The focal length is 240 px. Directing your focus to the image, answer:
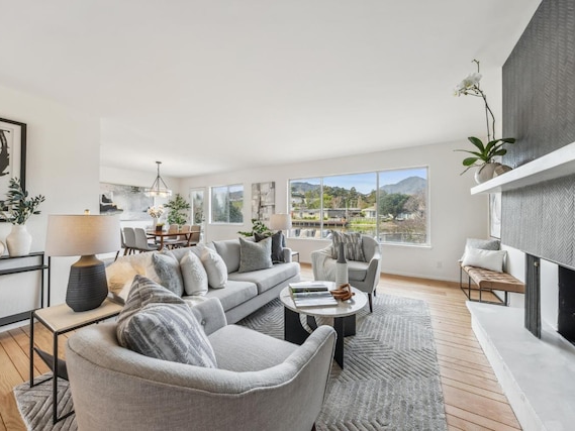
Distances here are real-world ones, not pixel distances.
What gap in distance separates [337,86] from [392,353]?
246 cm

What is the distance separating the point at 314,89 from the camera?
240cm

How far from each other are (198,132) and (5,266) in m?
2.56

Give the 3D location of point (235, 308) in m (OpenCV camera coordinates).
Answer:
(-0.50, 0.91, 2.38)

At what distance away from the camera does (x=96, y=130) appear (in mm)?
3082

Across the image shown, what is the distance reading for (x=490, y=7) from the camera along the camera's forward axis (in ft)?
4.77

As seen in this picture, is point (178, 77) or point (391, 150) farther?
point (391, 150)

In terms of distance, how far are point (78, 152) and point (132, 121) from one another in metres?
0.74

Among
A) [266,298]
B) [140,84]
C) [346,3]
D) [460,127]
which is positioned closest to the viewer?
[346,3]

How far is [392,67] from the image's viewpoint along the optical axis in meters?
2.02

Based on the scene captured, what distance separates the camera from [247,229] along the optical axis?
6557 mm

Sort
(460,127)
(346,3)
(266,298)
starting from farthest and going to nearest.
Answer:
(460,127) → (266,298) → (346,3)

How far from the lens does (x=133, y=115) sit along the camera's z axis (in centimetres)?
306

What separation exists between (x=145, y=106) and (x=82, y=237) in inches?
73.8

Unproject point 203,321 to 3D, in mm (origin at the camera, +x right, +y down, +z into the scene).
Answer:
(-520, 662, 1528)

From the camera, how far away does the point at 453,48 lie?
1800mm

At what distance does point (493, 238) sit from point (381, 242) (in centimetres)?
169

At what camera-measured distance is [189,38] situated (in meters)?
1.74

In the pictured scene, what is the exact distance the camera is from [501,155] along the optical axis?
6.64ft

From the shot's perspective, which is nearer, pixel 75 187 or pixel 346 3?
pixel 346 3

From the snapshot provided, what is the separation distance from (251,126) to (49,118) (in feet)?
7.21

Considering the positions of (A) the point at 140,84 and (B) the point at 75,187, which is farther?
(B) the point at 75,187

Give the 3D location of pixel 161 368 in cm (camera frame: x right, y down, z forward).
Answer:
(-33, 41, 66)
